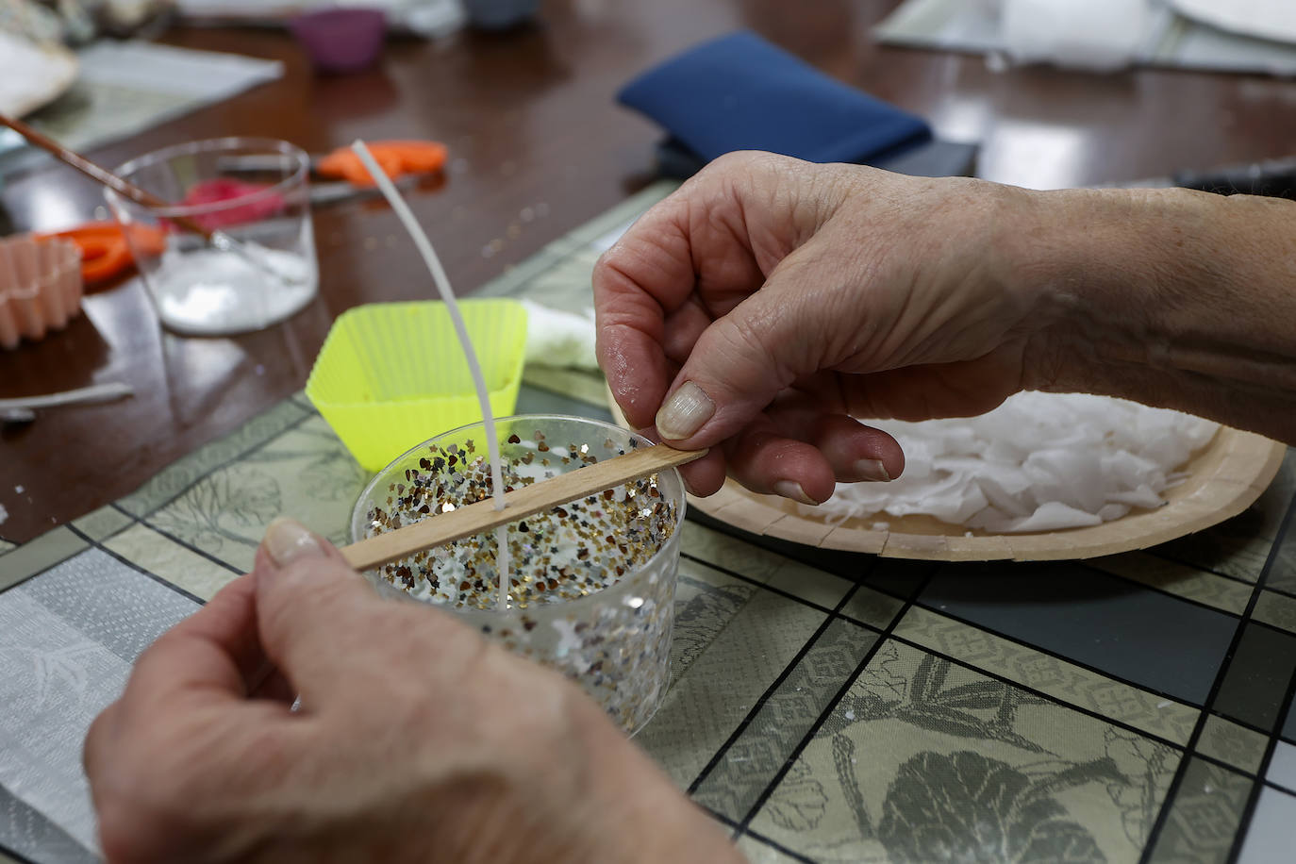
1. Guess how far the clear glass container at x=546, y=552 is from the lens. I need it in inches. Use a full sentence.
The range from the camera to the clear glass container at x=546, y=552 is 16.0 inches.
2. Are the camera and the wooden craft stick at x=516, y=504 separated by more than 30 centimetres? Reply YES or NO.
YES
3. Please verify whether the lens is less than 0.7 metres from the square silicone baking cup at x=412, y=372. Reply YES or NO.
YES
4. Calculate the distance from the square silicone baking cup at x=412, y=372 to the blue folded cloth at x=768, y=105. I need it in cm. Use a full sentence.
The estimated distance from the blue folded cloth at x=768, y=105 to the square silicone baking cup at x=412, y=372 is 23.4 centimetres.
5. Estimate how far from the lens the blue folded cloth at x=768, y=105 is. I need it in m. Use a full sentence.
The range from the camera to the blue folded cloth at x=768, y=105 is 0.642 metres.
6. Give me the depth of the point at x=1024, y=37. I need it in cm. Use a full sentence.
From the lens, the point at x=1024, y=37 is about 79.9 centimetres away.
